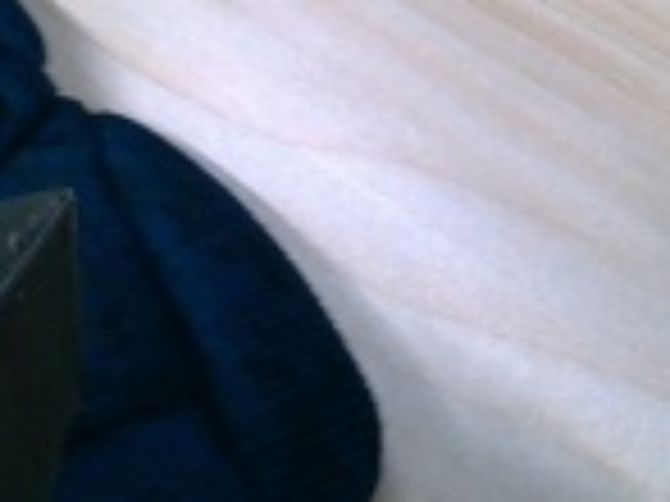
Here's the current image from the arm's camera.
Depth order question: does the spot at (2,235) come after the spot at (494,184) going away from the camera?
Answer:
no
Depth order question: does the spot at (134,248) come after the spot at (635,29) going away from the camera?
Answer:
no
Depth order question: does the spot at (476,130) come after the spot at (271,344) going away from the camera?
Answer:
yes
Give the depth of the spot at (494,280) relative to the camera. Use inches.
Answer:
about 6.2 inches
